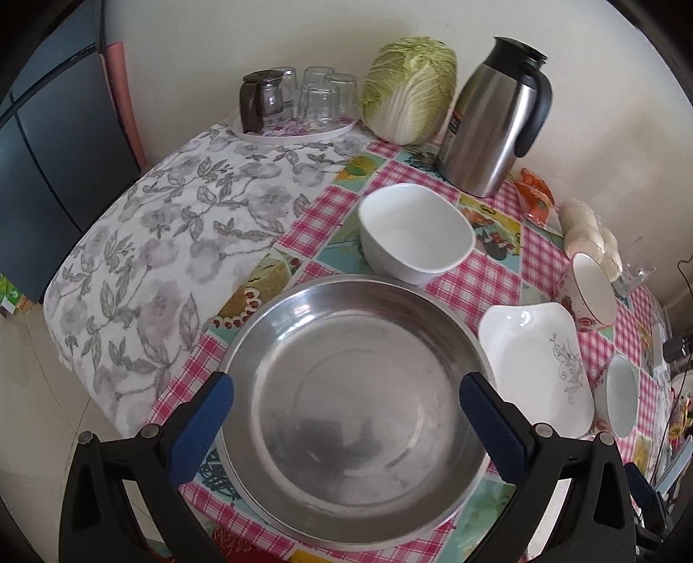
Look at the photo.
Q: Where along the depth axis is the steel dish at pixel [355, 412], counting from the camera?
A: 208 millimeters or so.
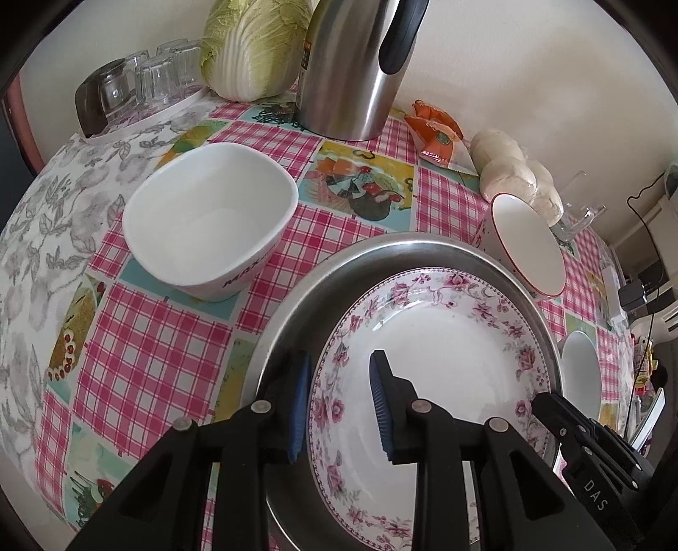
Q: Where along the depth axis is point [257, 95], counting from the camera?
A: 271 millimeters or so.
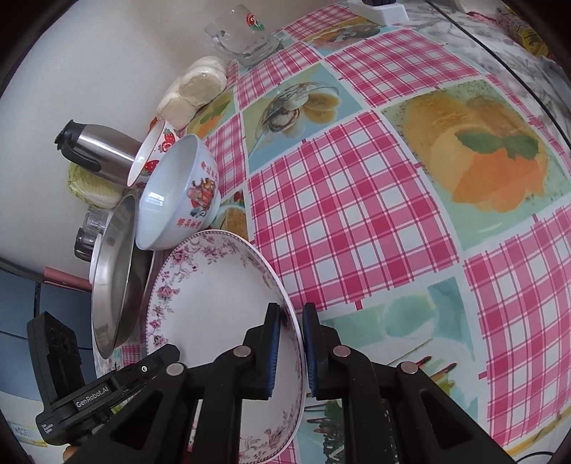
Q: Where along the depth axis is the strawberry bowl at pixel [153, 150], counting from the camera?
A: 213 millimeters or so.
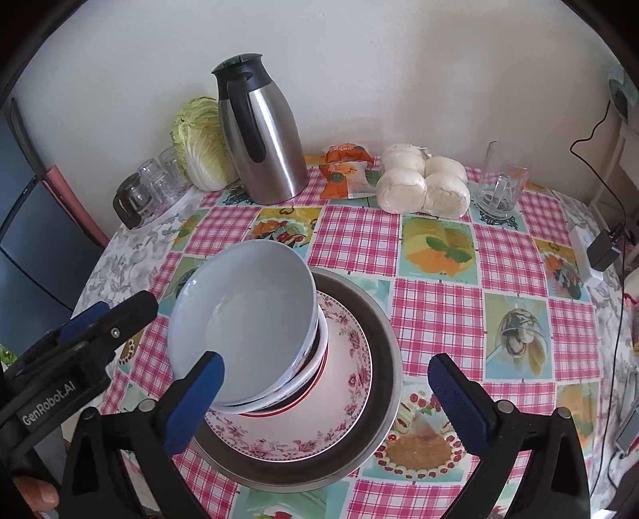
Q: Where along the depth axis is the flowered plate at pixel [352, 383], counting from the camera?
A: 215 millimeters or so.
